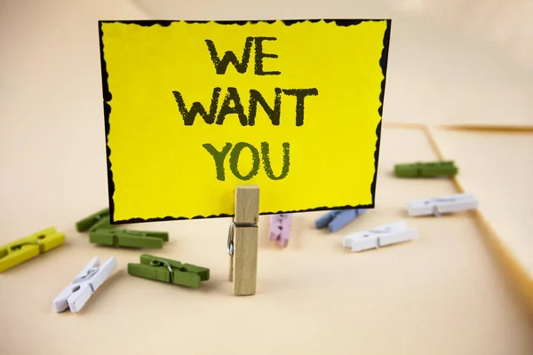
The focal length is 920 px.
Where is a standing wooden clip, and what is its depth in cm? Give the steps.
Location: (244, 240)
Edges: (242, 295), (247, 185)
Span in pixels = sqrt((247 - 242)^2 + (295 - 185)^2) = 110 px
Real span ≈ 3.3 cm
Distance = focal length * real span / span in pixels = 920 * 3.3 / 110 = 27.6 cm
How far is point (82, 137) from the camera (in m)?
0.400
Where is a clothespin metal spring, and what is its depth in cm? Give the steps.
Location: (232, 232)
Edges: (227, 253), (244, 223)
Span in pixels = sqrt((244 - 227)^2 + (253 - 223)^2) = 34 px
Real span ≈ 1.0 cm
Distance = focal length * real span / span in pixels = 920 * 1.0 / 34 = 27.1 cm
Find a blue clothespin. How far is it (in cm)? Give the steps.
Location: (338, 218)
Edges: (315, 225), (365, 209)
Span in pixels = sqrt((365 - 315)^2 + (225 - 209)^2) = 52 px
Real span ≈ 1.9 cm
Distance = focal length * real span / span in pixels = 920 * 1.9 / 52 = 33.6 cm
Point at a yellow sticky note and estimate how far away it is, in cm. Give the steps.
Location: (241, 115)
Edges: (107, 123), (382, 105)
Span in pixels = sqrt((382 - 107)^2 + (123 - 105)^2) = 276 px
Real span ≈ 8.1 cm
Distance = focal length * real span / span in pixels = 920 * 8.1 / 276 = 27.0 cm
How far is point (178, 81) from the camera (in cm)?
26.6
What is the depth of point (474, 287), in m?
0.288
